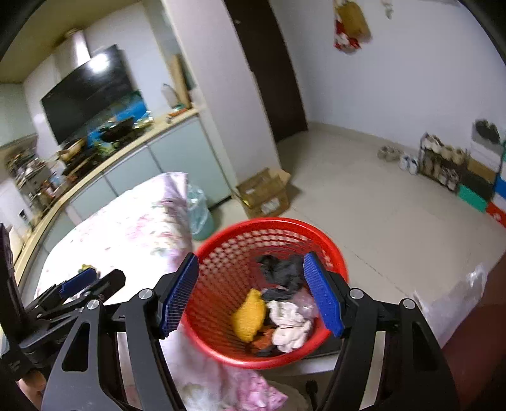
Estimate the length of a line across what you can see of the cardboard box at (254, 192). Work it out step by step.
Actual span ~ 30.1 cm
Endpoints: (237, 194), (286, 190)
Span in pixels = sqrt((286 - 237)**2 + (194 - 190)**2) = 49 px
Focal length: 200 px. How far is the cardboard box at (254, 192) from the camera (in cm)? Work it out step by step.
Depth = focal length * actual span / span in pixels = 200 * 30.1 / 49 = 122.9 cm
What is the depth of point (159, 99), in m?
1.387
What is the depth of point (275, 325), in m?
0.264
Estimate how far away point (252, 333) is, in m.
0.247
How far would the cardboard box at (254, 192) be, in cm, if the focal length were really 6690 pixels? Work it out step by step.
Depth = focal length * actual span / span in pixels = 6690 * 30.1 / 49 = 4109.6 cm
